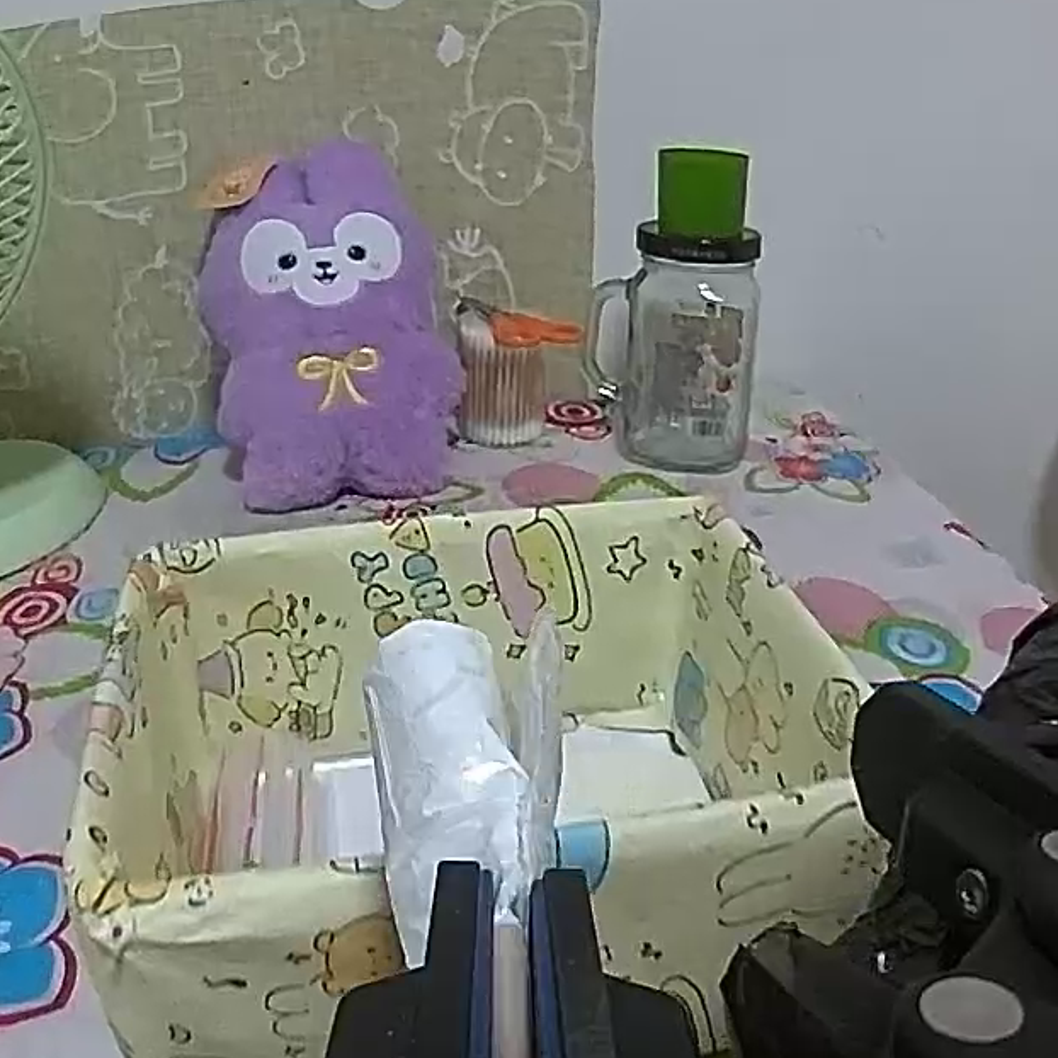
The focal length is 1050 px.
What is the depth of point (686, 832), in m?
0.22
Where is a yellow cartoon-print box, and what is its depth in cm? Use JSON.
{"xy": [216, 978], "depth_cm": 20.5}
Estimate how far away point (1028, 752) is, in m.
0.11
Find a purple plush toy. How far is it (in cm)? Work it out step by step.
Pixel: (339, 386)
Edge pixels: (217, 342), (432, 309)
Size in pixels = sqrt((432 - 217)**2 + (342 - 309)**2) = 218 px
Physical size ~ 12.3 cm
Depth = focal length * physical size / size in pixels = 1050 * 12.3 / 218 = 59.2 cm
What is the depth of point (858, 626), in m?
0.46
